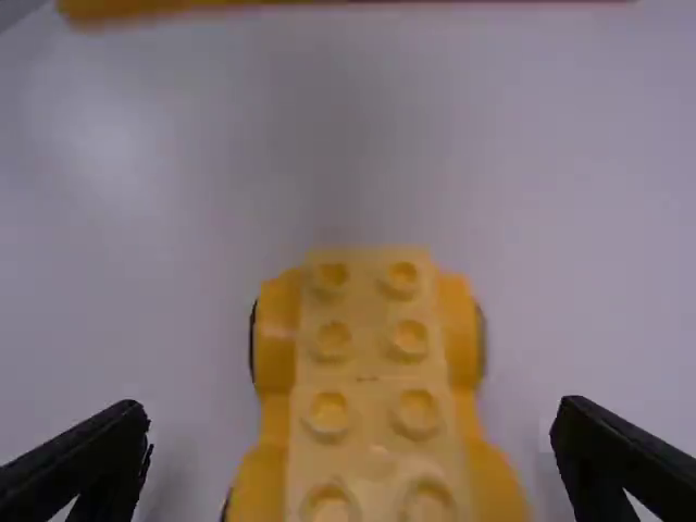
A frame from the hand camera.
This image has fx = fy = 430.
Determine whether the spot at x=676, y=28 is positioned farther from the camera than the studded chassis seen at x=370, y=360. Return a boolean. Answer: true
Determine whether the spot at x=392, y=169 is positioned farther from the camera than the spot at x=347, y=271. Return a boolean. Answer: true
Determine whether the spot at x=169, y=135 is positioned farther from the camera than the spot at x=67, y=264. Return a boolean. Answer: true
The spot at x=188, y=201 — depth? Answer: around 19.1 centimeters
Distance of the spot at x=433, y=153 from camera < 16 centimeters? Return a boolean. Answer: false
